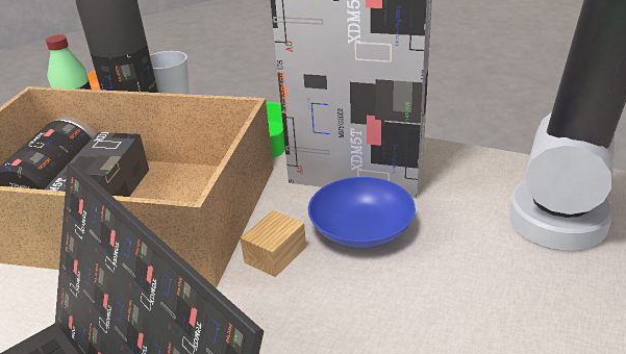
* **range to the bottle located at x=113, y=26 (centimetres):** 91.0
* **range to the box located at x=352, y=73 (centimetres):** 77.3
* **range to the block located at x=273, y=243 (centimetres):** 72.7
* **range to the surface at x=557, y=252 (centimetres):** 74.3
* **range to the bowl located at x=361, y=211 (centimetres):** 82.7
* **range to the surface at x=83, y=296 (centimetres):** 61.7
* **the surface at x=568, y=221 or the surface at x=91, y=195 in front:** surface at x=91, y=195
